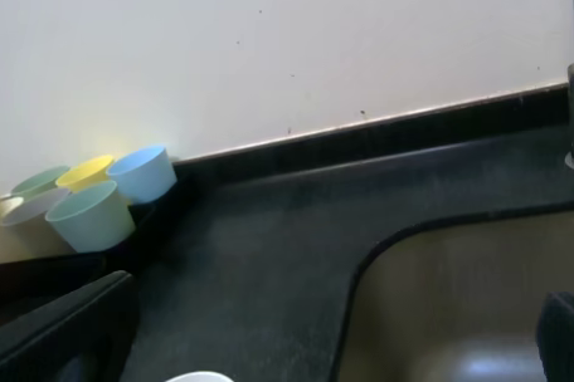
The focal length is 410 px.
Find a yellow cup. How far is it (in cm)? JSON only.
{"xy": [86, 174], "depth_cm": 56.7}
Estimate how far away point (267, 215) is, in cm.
47.7
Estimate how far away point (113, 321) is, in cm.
8.6
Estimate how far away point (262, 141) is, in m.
0.549
